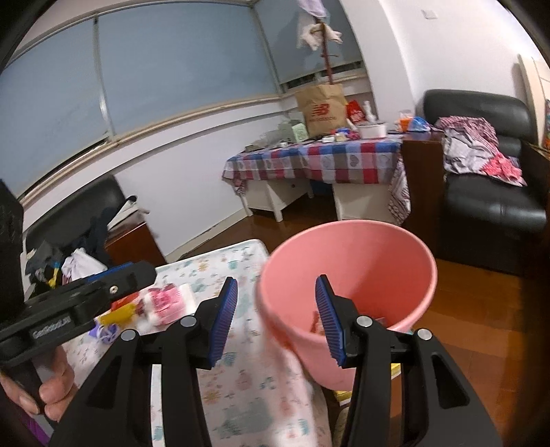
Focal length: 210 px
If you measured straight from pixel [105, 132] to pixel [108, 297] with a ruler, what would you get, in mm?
1438 millimetres
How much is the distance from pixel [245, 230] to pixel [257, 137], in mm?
846 millimetres
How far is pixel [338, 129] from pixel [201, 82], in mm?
1091 millimetres
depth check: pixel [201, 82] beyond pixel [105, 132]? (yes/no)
yes
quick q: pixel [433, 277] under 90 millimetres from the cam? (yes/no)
no
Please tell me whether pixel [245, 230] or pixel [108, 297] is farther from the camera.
pixel [245, 230]
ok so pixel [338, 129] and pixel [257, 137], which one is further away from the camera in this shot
pixel [257, 137]
